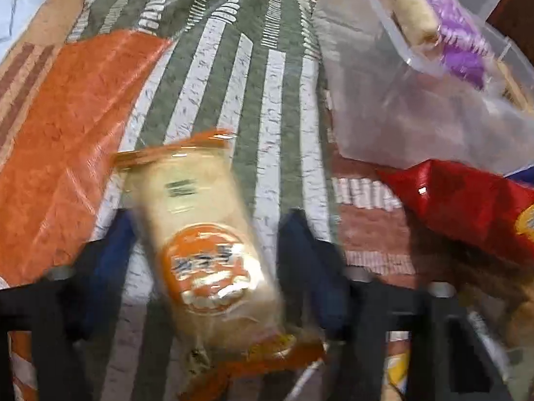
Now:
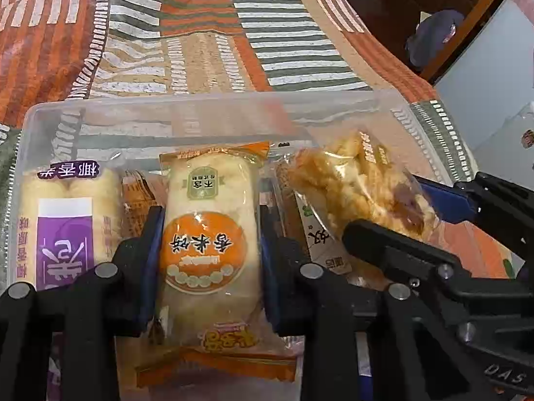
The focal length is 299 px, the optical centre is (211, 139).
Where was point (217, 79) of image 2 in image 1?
hidden
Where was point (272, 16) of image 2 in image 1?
hidden
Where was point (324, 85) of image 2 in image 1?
hidden
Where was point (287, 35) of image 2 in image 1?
hidden
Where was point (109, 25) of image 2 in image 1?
out of view
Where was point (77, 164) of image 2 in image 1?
moved
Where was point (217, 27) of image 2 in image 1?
out of view
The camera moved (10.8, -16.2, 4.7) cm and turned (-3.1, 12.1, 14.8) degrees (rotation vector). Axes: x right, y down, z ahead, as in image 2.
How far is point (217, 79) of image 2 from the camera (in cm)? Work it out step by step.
Match in image 1: hidden, so can't triangulate
Depth by eye ≈ 32.7 cm
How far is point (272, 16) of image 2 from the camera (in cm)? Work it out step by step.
Match in image 1: hidden, so can't triangulate
Depth by eye ≈ 42.1 cm
